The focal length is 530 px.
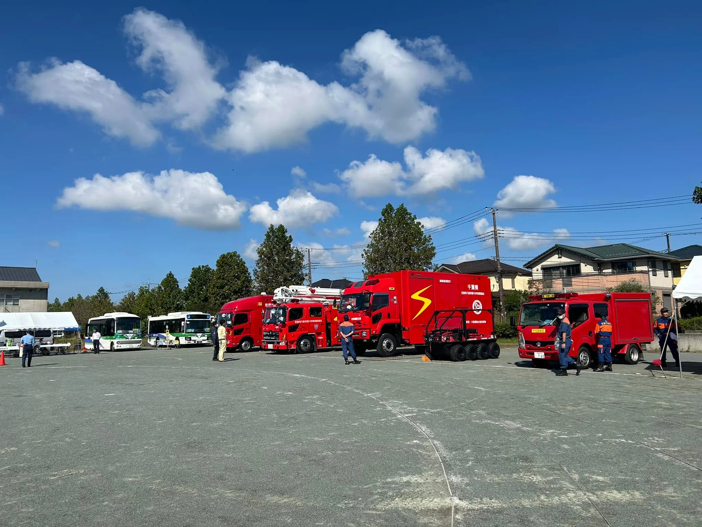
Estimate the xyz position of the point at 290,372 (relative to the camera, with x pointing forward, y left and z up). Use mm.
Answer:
(17141, 1972, -3515)

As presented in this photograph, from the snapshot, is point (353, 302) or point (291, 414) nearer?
point (291, 414)

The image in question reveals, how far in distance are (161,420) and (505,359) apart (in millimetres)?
16313

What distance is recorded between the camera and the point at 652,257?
155 feet

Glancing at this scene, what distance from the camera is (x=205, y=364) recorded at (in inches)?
878

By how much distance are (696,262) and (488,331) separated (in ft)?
33.7

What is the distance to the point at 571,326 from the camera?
17.4m

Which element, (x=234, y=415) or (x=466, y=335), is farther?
(x=466, y=335)

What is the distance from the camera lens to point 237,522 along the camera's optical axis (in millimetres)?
4531

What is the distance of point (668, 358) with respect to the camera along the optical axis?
72.5 ft

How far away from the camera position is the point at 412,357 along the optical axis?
2342 cm

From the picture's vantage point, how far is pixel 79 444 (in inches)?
295

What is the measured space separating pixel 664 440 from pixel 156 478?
21.8 feet

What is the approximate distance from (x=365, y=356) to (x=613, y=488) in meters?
20.1

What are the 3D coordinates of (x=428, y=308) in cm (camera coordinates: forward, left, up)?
(2453, -358, -207)

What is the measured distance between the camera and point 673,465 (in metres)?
6.04

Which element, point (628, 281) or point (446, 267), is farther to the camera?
point (446, 267)

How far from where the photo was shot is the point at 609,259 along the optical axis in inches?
1924

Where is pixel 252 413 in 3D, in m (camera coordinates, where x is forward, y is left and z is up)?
(9.68, 1.81, -2.74)

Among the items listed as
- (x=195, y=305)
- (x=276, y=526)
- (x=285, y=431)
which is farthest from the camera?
(x=195, y=305)

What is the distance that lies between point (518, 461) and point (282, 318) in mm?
22124

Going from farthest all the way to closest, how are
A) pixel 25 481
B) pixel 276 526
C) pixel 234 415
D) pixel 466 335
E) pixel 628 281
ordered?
pixel 628 281 > pixel 466 335 > pixel 234 415 > pixel 25 481 > pixel 276 526

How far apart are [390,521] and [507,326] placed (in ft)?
106
